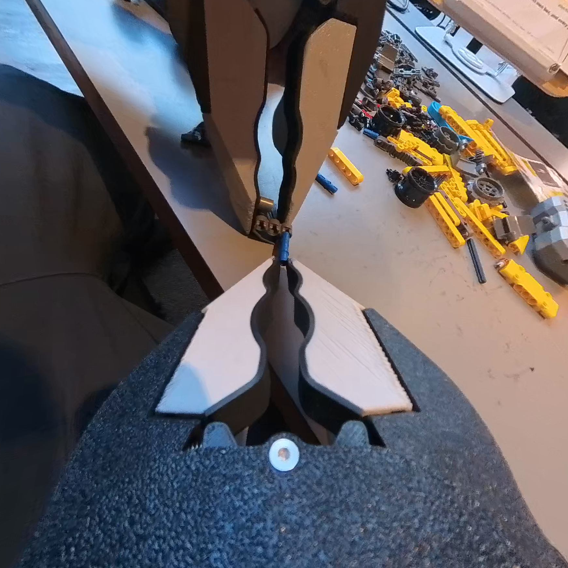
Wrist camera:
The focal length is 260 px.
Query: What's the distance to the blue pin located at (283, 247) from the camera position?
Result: 15.1 cm
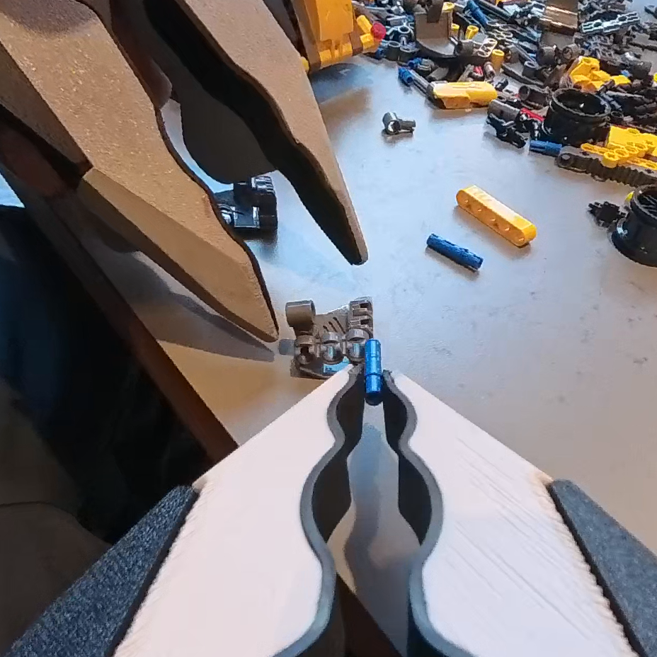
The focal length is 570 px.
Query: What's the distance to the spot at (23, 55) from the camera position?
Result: 15.1 cm
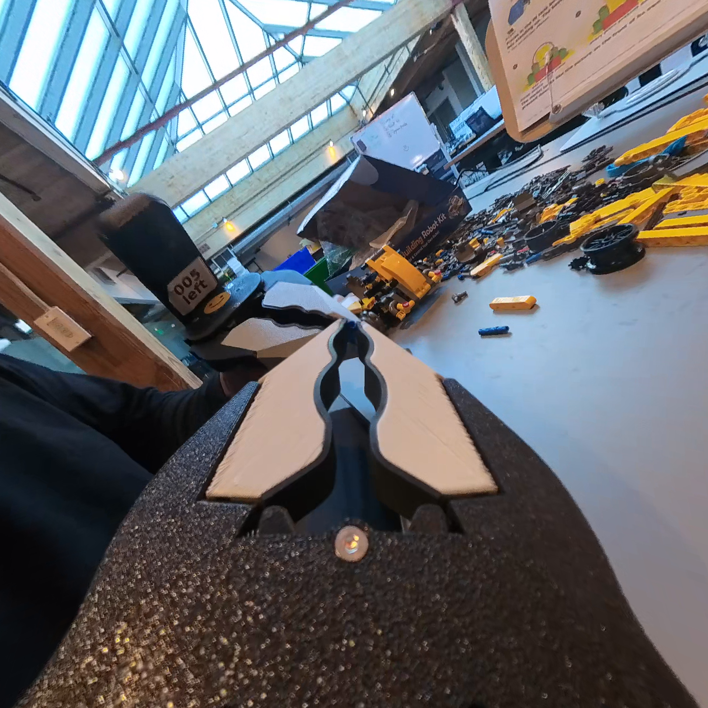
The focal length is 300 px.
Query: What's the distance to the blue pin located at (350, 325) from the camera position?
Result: 13.9 cm
